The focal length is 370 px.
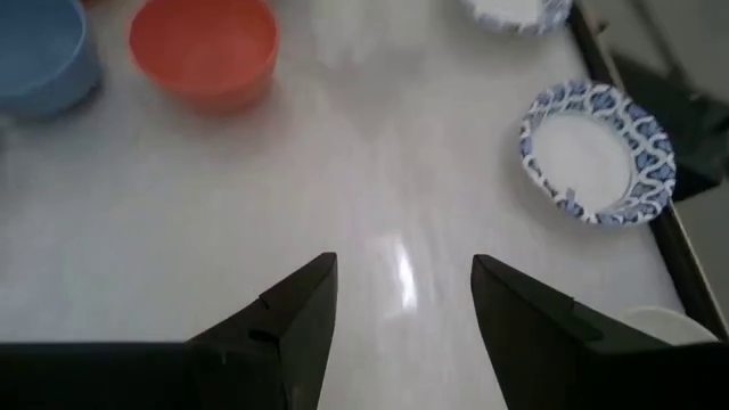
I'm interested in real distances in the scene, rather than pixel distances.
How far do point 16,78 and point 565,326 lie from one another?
1.781ft

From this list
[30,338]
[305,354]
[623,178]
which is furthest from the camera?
[623,178]

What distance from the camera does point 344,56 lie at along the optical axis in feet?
1.597

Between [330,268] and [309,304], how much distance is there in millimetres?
21

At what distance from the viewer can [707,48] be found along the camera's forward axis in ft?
5.274

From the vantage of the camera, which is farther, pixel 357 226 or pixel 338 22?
pixel 338 22

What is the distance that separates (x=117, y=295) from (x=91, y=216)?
91 millimetres

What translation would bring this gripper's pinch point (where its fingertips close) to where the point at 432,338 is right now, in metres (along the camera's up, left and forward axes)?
(-0.111, -0.052, 0.256)

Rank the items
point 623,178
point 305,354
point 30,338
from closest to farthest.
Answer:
point 305,354
point 30,338
point 623,178

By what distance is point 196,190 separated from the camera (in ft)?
1.314

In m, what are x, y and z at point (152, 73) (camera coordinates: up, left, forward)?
(0.143, 0.230, 0.388)

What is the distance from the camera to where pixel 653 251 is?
422mm

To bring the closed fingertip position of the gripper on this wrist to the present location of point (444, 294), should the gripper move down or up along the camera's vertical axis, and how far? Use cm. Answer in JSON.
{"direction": "down", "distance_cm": 7.1}

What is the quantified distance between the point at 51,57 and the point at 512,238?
54.4 centimetres

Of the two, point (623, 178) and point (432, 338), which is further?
point (623, 178)

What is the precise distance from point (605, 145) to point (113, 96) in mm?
605

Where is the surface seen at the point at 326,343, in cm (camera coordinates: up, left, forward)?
(-3.3, 1.0, 9.0)

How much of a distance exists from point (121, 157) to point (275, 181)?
0.172 m

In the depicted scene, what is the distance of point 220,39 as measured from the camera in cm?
45.0

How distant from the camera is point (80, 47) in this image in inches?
14.27

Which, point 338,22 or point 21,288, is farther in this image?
point 338,22

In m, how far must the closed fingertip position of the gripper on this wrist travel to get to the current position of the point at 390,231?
0.294

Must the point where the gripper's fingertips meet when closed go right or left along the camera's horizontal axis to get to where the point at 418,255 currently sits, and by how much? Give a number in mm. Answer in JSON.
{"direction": "right", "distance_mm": 43}

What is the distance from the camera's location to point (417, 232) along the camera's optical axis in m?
0.405

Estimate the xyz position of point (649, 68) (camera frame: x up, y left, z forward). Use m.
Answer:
(0.336, -0.680, 0.882)

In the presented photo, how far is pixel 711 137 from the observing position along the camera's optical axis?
2.705ft

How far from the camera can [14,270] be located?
13.89 inches
